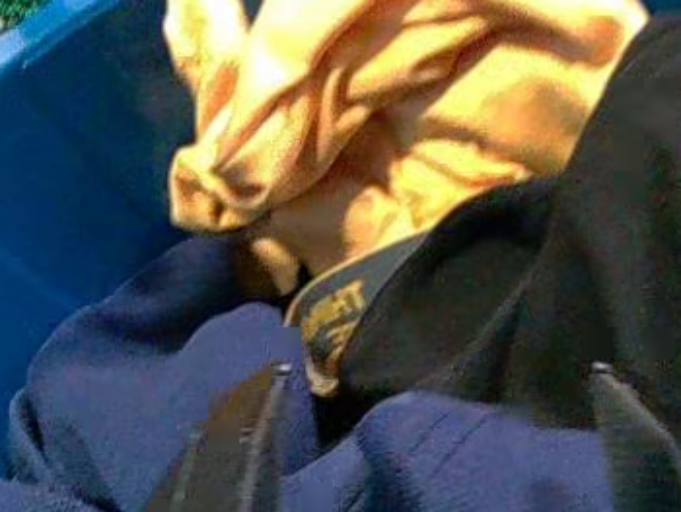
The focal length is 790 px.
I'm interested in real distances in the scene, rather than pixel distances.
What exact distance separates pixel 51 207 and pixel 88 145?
0.021m

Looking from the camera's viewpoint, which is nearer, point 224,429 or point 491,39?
point 224,429

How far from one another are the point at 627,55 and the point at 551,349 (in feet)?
0.191

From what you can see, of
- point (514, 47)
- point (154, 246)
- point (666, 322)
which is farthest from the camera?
point (154, 246)

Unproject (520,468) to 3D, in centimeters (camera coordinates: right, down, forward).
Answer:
(2.7, 3.1, 11.5)

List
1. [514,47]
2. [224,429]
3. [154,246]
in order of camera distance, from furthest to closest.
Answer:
[154,246]
[514,47]
[224,429]

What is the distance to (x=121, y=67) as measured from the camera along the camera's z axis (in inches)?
8.62

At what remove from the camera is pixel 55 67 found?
0.693ft

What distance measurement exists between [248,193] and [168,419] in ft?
0.194

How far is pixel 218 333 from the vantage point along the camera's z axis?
191 mm

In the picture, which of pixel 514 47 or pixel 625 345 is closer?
pixel 625 345

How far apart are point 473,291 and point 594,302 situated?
4.4cm

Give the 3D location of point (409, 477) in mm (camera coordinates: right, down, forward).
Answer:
(10, 33, 116)

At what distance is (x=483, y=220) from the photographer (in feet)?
0.583

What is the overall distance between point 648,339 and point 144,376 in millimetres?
126

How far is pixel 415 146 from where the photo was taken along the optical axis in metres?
0.199

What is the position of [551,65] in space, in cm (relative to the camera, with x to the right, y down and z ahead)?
(4.5, -4.1, 16.8)

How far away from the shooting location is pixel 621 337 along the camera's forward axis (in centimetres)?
13.0

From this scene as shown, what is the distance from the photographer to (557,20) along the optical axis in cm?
16.1

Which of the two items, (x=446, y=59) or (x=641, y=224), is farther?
(x=446, y=59)

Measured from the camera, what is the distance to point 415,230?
20.3cm

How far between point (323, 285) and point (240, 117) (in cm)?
5.5

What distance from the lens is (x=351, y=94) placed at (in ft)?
0.612
